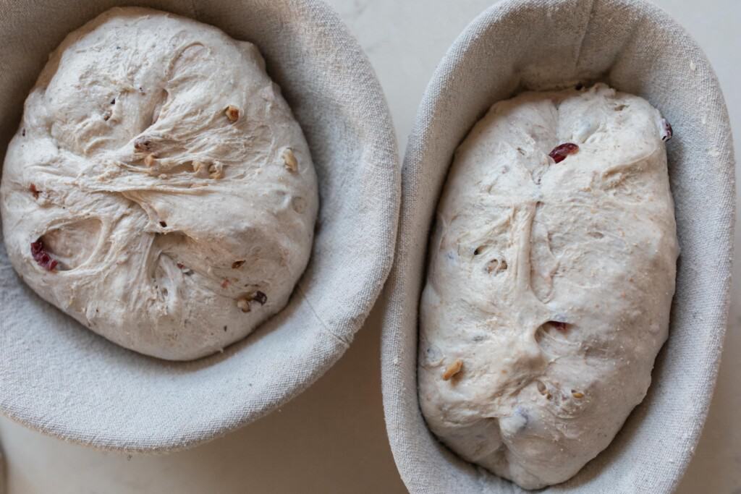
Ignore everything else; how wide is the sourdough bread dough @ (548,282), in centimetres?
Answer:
13 cm
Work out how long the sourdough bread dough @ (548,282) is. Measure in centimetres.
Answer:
21 cm
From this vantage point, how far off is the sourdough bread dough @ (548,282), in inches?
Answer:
21 in
